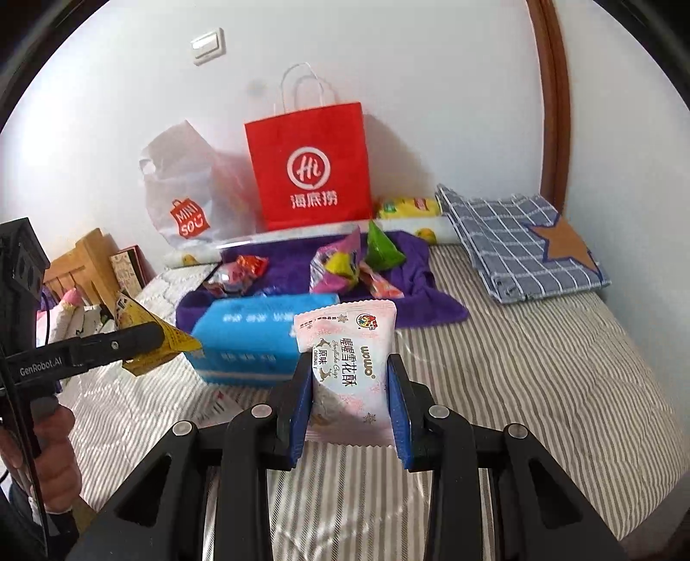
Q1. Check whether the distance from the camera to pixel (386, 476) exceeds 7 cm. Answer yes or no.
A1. yes

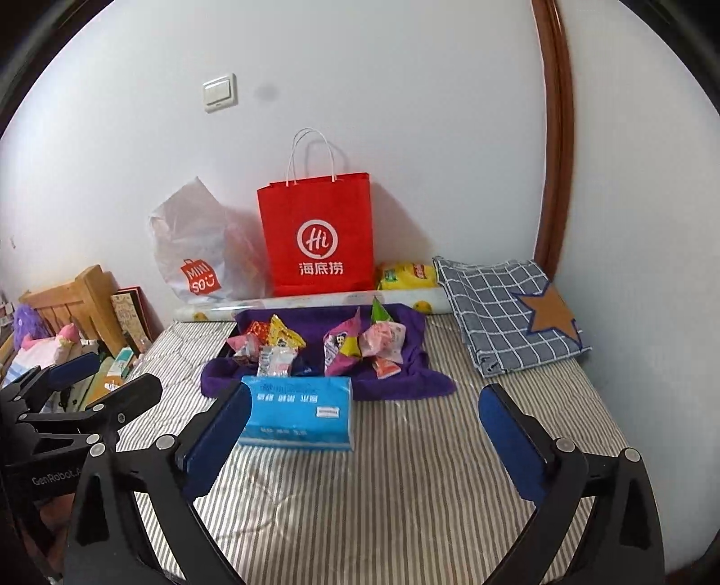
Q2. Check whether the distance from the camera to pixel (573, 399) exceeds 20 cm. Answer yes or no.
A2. yes

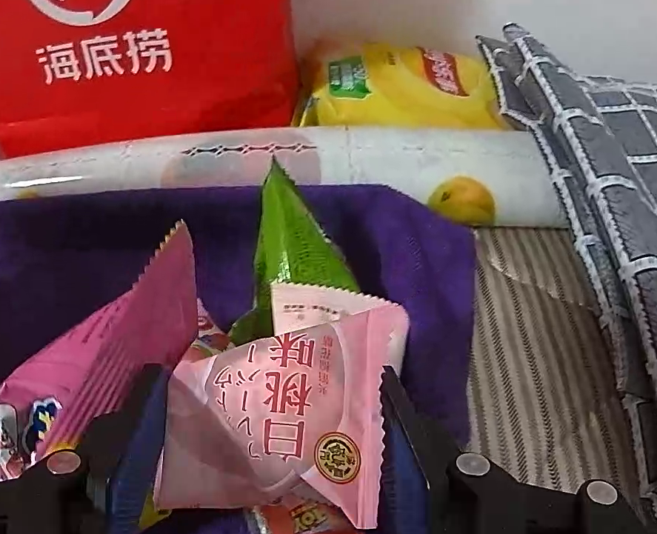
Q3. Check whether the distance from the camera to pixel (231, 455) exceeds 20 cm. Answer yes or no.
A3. no

